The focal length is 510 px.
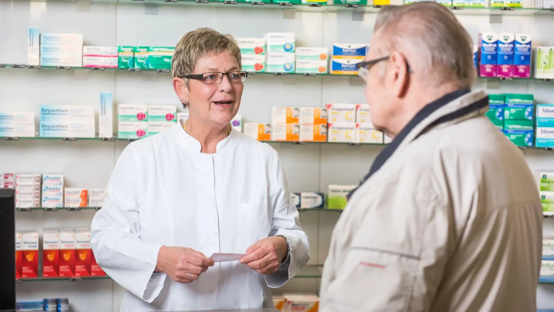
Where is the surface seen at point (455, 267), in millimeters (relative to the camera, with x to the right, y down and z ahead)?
(317, 197, 911)

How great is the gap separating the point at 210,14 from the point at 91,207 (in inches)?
59.5

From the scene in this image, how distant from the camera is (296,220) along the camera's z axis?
2.19 meters

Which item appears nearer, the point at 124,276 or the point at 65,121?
the point at 124,276

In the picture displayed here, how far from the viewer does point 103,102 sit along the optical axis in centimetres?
325

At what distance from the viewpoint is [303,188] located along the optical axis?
143 inches

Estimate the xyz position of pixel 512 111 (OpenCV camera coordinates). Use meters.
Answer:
(1.58, -0.30, 3.46)

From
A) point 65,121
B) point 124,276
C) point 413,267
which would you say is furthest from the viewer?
point 65,121

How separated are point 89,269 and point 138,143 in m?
1.50

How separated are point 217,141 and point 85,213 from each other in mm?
1646

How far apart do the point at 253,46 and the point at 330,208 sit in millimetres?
1186

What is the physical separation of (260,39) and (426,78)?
243cm

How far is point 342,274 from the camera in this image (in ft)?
2.95

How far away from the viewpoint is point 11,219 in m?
1.38

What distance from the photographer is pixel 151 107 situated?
10.7ft

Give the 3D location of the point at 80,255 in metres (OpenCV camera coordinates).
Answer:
(-1.24, 0.62, 3.22)

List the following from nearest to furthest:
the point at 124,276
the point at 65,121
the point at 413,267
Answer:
the point at 413,267
the point at 124,276
the point at 65,121

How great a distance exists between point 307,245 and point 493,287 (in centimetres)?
121

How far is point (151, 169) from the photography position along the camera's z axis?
6.72ft

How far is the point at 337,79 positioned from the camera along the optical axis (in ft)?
11.9

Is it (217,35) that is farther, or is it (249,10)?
(249,10)

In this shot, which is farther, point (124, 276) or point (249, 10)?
point (249, 10)

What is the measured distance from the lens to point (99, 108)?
3250 mm
